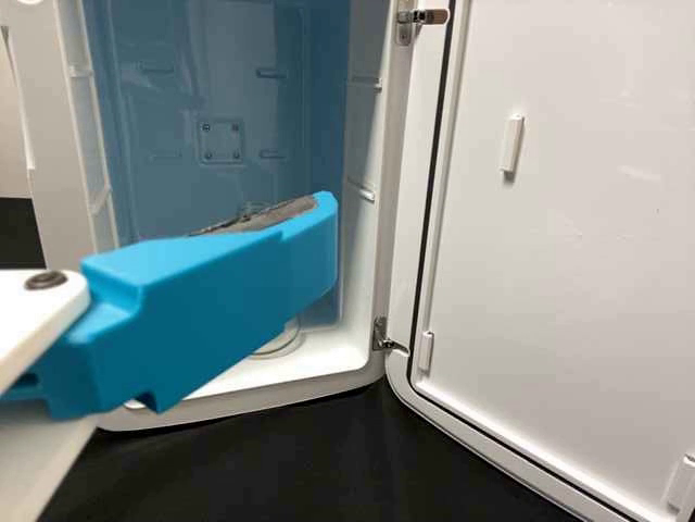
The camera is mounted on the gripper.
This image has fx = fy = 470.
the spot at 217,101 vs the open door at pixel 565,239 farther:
spot at 217,101
